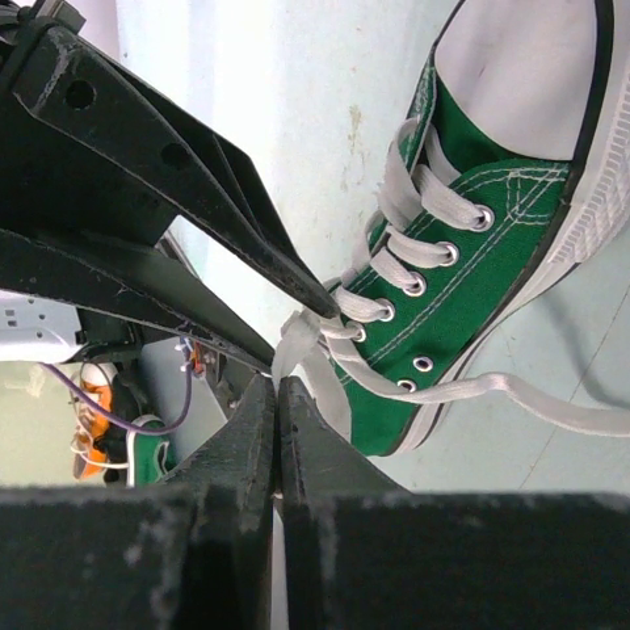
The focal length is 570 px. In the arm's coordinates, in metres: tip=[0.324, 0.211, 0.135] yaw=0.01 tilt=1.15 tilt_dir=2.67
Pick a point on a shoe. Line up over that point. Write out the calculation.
Shoe: at (524, 156)
Where the gripper would land: (600, 292)
Error right in the picture ~ -0.006 m
Error up in the picture ~ 0.050 m
Picture right, in the arm's axes = (cos(yaw), sin(yaw)) = (cos(0.01), sin(0.01)) = (1.000, 0.010)
Picture up, in the arm's axes = (-sin(yaw), cos(yaw)) = (-0.010, 1.000)
Move = error right * picture right + error up * picture up = -0.006 * (1.000, 0.010) + 0.050 * (-0.010, 1.000) = (-0.007, 0.050) m
Goal = tip + move = (0.324, 0.211) + (-0.007, 0.050) = (0.317, 0.261) m
Distance to move = sqrt((-0.007)**2 + 0.050**2) = 0.050 m
Lined up to begin with (within 0.02 m)? 0.050 >= 0.02, so no
